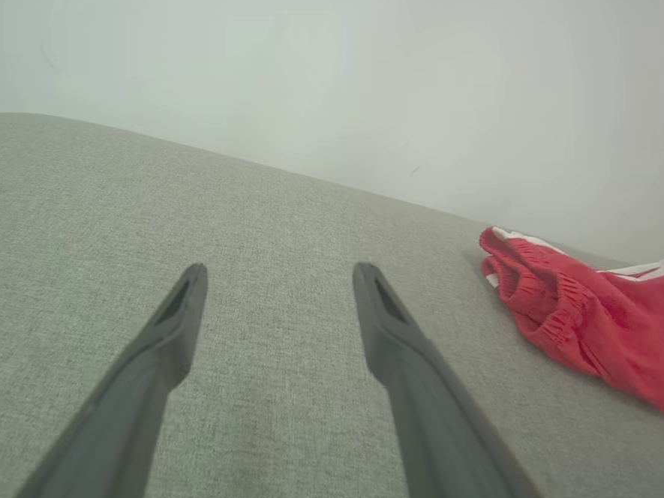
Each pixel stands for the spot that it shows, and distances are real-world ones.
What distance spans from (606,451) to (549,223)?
572mm

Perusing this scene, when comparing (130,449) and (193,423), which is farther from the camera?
(193,423)

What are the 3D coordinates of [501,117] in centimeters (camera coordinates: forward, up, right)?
(61.2, 20.4, 26.1)

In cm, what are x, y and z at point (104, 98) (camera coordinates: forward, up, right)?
(51.1, 23.0, -34.1)

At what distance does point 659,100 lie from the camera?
0.630 metres

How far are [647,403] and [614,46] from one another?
53.4 centimetres

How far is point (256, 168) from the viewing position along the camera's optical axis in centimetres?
40.4

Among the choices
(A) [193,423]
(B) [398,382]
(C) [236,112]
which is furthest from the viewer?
(C) [236,112]

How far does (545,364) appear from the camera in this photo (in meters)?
0.270

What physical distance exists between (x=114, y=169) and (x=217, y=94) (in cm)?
28.6

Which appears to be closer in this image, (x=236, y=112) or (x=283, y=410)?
(x=283, y=410)

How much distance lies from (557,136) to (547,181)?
0.077 meters

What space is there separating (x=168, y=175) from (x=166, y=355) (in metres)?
0.284

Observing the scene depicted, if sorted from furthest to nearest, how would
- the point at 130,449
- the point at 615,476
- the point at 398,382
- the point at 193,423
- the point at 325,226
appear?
1. the point at 325,226
2. the point at 615,476
3. the point at 193,423
4. the point at 398,382
5. the point at 130,449

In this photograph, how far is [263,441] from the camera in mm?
161

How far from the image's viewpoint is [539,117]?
2.035 feet

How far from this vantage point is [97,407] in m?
0.058

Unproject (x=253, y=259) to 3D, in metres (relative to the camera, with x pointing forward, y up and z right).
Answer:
(0.251, -0.007, -0.055)

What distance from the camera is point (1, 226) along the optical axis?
0.201 metres

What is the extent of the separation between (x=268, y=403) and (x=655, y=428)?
0.266 meters

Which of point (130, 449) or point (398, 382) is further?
point (398, 382)

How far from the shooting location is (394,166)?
63.1 centimetres

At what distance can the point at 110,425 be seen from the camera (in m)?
0.056
